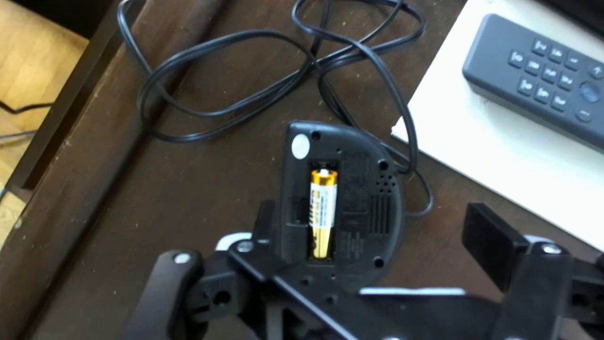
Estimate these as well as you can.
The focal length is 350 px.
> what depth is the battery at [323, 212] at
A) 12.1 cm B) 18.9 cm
B)
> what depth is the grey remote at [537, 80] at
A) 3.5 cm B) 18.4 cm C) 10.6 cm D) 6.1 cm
B)
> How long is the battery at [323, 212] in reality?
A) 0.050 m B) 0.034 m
A)
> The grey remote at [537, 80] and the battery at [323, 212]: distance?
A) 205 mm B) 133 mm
B)
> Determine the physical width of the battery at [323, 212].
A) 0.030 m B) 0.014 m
B)
